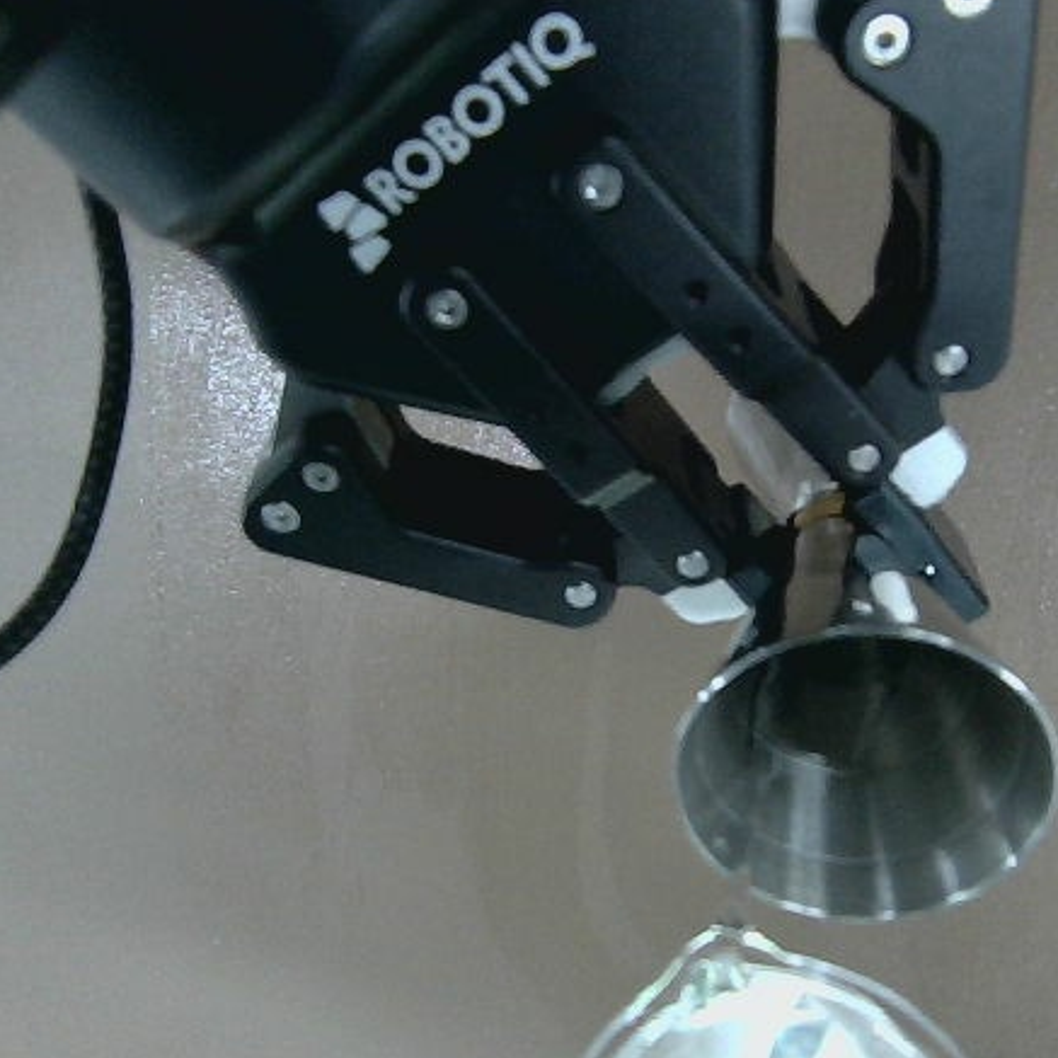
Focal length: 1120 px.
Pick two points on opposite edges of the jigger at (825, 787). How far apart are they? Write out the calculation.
True size ≈ 4.6 cm
Opposite edges: (692, 833), (1044, 712)
Size in pixels = √((1044 − 692)² + (833 − 712)²) = 372 px
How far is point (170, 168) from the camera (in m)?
0.118
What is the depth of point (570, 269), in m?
0.143
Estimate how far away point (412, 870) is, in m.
0.437
